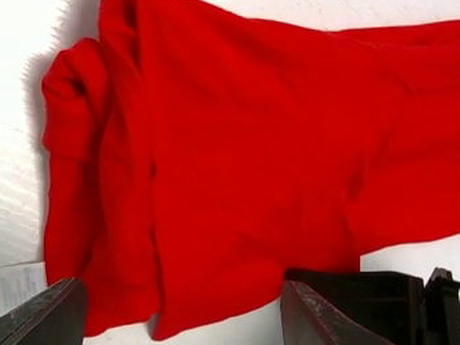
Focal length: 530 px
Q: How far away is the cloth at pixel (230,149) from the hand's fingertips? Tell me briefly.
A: About 15.0 cm from the cloth.
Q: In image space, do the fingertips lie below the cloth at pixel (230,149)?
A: Yes.
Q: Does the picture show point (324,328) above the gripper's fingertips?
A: No.
